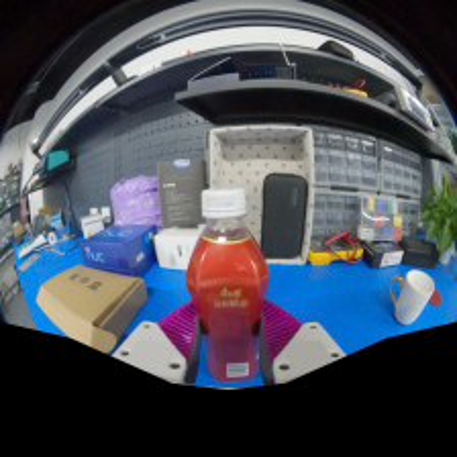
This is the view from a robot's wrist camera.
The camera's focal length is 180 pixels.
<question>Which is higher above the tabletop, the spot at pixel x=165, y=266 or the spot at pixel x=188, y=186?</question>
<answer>the spot at pixel x=188, y=186</answer>
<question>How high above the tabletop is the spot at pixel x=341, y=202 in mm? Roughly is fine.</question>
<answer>around 159 mm</answer>
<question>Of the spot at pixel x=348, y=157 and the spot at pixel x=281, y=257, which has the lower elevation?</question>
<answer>the spot at pixel x=281, y=257</answer>
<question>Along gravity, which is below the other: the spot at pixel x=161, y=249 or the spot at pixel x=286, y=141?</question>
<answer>the spot at pixel x=161, y=249</answer>
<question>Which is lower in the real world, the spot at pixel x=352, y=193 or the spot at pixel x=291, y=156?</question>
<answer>the spot at pixel x=352, y=193</answer>
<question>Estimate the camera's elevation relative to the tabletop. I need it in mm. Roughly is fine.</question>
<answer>around 233 mm</answer>
